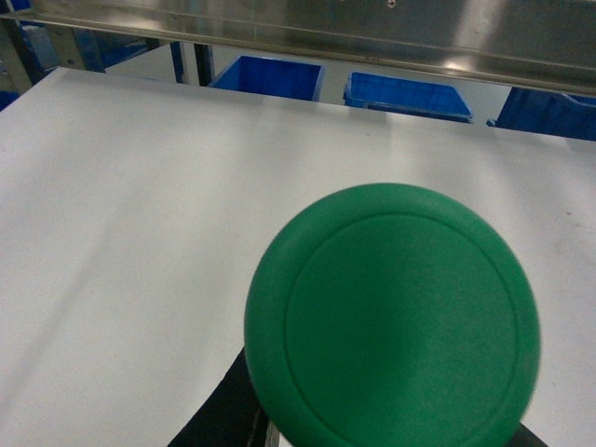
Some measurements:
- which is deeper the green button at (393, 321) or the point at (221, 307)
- the point at (221, 307)
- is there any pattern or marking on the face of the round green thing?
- no, it's just a plain, solid green face.
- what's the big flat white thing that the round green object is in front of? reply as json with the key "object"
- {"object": "table top"}
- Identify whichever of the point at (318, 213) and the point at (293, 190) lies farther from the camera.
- the point at (293, 190)
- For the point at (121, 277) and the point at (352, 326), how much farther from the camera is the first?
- approx. 10.4 inches
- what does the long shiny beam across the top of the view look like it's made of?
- metal, probably steel
